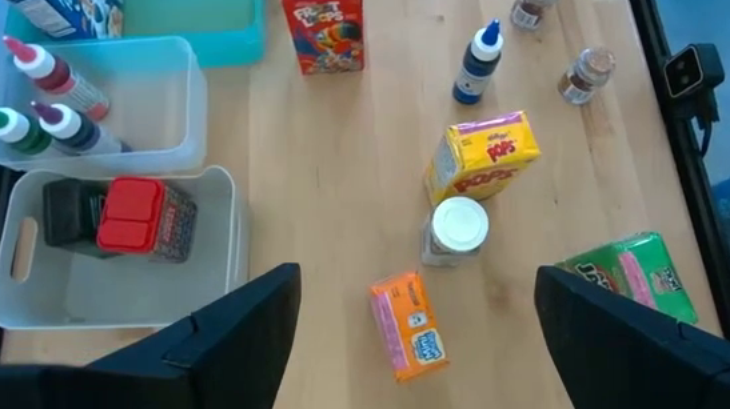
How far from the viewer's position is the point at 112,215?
37.0cm

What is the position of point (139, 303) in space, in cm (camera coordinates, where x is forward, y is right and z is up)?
(43.3, -22.5, -9.9)

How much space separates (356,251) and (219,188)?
152 millimetres

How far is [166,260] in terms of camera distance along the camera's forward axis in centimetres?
41.4

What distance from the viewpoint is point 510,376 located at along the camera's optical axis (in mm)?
411

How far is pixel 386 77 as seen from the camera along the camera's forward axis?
50.0 centimetres

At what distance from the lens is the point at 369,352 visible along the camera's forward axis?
0.418 meters

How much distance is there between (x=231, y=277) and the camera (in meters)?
0.370

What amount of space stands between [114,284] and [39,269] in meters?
0.063

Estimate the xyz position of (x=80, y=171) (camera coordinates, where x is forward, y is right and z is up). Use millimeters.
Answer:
(420, -274, 32)

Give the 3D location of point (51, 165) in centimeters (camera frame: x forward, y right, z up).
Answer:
(41.4, -29.7, 3.7)

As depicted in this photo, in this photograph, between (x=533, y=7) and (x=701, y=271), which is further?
(x=533, y=7)

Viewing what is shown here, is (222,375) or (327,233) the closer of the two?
(222,375)

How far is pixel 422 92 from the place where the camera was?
49.4 cm

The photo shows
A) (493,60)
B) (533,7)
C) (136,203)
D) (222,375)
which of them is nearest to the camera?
(222,375)

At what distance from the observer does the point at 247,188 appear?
1.526ft

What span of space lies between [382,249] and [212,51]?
281mm

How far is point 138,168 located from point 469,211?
317mm

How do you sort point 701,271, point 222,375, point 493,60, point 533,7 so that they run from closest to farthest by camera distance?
point 222,375 < point 493,60 < point 701,271 < point 533,7

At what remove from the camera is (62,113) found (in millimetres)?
383

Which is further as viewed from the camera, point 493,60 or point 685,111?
point 685,111

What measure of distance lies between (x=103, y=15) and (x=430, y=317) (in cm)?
47.9

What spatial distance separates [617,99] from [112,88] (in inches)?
22.82
